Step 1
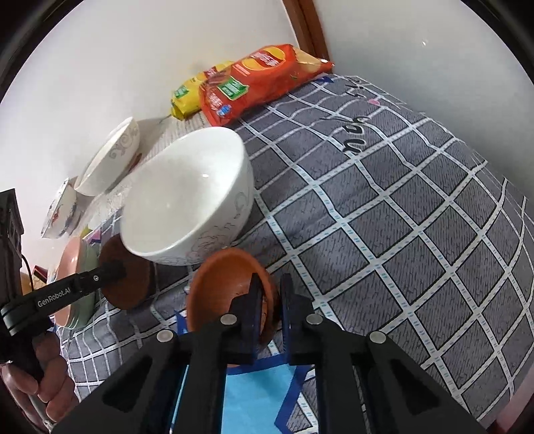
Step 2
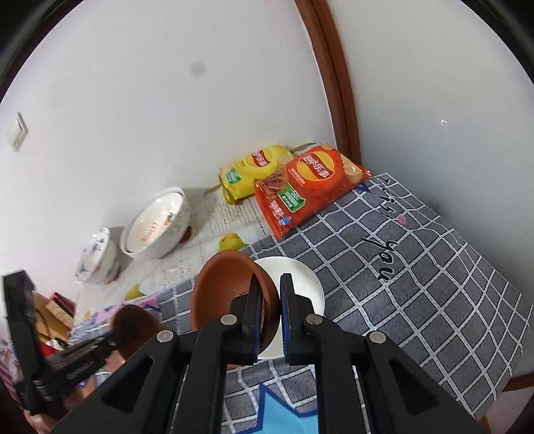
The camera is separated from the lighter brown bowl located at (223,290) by 0.123 m.
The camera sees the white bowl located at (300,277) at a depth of 0.230 m.
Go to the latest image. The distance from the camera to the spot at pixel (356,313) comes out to 0.215 m.
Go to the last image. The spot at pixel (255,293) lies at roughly 0.095 m from the camera.
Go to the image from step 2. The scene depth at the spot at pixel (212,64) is 0.333 m.
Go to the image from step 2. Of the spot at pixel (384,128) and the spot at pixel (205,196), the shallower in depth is the spot at pixel (384,128).
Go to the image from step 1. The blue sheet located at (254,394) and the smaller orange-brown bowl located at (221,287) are 0.077 m apart.
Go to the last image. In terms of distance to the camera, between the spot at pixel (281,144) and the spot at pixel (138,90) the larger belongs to the spot at pixel (281,144).
